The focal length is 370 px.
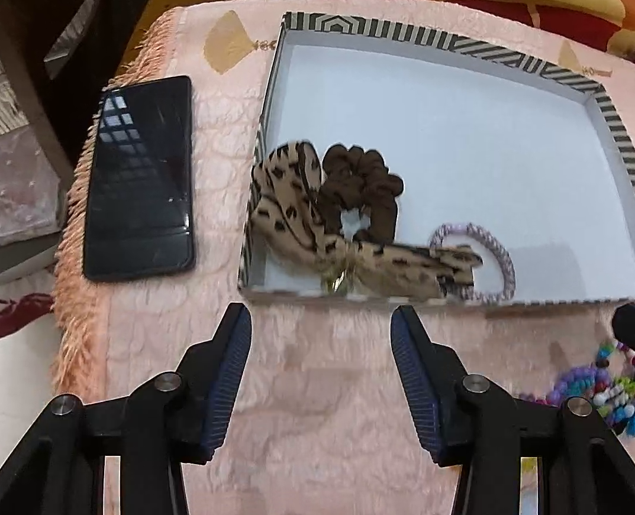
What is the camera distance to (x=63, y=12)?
237mm

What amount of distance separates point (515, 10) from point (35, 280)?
2.907ft

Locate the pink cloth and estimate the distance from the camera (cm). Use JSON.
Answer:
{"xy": [324, 421], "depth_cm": 18.6}

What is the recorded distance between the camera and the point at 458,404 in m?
0.075

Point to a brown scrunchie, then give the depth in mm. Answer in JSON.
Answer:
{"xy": [366, 190], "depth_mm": 205}

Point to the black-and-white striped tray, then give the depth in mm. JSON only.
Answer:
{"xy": [625, 160], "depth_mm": 244}

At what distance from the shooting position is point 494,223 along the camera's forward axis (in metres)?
0.231

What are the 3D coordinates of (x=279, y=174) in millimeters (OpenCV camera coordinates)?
(-18, -38, 163)

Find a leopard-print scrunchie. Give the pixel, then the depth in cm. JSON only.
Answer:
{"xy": [306, 220], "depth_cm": 17.7}

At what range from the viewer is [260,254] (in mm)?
194

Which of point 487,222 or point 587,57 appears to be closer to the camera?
point 487,222

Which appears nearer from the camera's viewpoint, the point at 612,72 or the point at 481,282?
the point at 481,282

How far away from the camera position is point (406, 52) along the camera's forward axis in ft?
0.893

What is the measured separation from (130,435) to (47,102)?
0.352m

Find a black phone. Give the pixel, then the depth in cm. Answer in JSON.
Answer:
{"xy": [139, 179], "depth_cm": 21.6}

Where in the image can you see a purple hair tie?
(493, 249)

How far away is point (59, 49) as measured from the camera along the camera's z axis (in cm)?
25.7

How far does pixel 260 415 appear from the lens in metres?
0.184

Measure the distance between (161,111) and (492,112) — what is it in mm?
266

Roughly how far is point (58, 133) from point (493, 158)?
1.376 ft

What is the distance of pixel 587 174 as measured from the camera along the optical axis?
0.257 meters

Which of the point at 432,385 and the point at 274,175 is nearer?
the point at 432,385

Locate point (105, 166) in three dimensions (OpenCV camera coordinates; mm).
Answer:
(-147, -60, 216)
